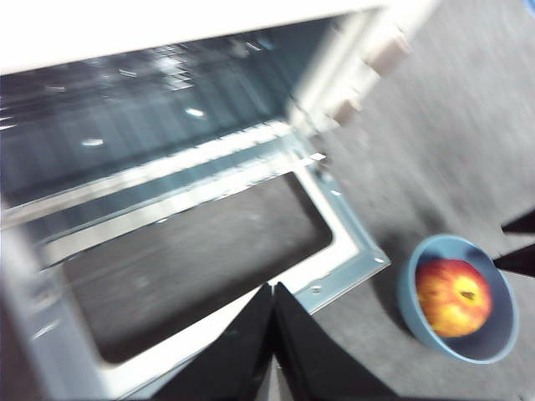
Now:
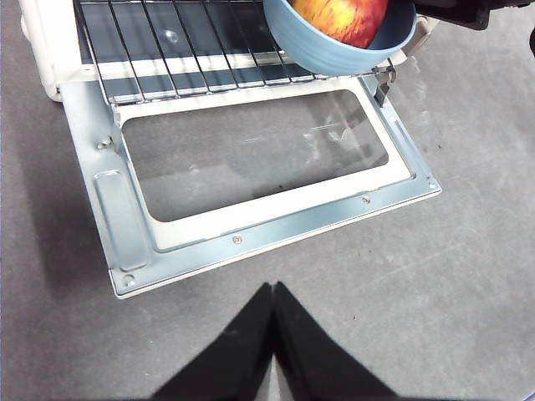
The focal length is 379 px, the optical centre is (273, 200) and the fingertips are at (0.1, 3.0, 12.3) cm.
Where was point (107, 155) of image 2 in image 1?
[45, 306]
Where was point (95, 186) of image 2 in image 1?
[34, 353]
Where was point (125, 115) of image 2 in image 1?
[60, 255]
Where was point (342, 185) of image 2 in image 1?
[295, 276]
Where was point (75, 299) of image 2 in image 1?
out of view
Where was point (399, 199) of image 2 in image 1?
[349, 281]
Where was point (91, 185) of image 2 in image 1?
[30, 350]
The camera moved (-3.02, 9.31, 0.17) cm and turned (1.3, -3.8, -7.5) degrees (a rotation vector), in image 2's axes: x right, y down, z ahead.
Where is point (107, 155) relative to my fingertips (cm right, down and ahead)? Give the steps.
Match in image 1: (45, 306)
Lens distortion: small
Corrected for the turn = (45, 306) rotated by (-1.3, 3.8, 7.5) degrees = (65, 283)
Disparity in y = 283 - 155 = 128 px
Pixels from centre = 283 - 200 = 83 px
Depth = (focal length * move down - pixels from centre * move ahead) / disparity = (379 * 9.31 - 83 * 0.17) / 128 = (3528.49 - 14.11) / 128 = 3514.38 / 128 = 27.5 cm
Right of the camera = (x - centre x) * depth / focal length = (107 - 273) * 27.5 / 379 = -12.0 cm
Down from the camera = (y - centre y) * depth / focal length = (155 - 200) * 27.5 / 379 = -3.3 cm
Offset = (right, down, depth) - fingertips = (-12.0, -3.3, 27.5) - (0.1, 3.0, 12.3) = (-12.1, -6.3, 15.2) cm
Would closing now pinch that exact spot? no
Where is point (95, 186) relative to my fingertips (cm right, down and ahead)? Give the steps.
Match in image 1: (34, 353)
Lens distortion: small
Corrected for the turn = (34, 353) rotated by (-1.3, 3.8, 7.5) degrees = (48, 327)
Disparity in y = 327 - 186 = 141 px
Pixels from centre = 327 - 200 = 127 px
Depth = (focal length * move down - pixels from centre * move ahead) / disparity = (379 * 9.31 - 127 * 0.17) / 141 = (3528.49 - 21.59) / 141 = 3506.9 / 141 = 24.9 cm
Right of the camera = (x - centre x) * depth / focal length = (95 - 273) * 24.9 / 379 = -11.7 cm
Down from the camera = (y - centre y) * depth / focal length = (186 - 200) * 24.9 / 379 = -0.9 cm
Offset = (right, down, depth) - fingertips = (-11.7, -0.9, 24.9) - (0.1, 3.0, 12.3) = (-11.8, -3.9, 12.6) cm
Would closing now pinch that exact spot? no
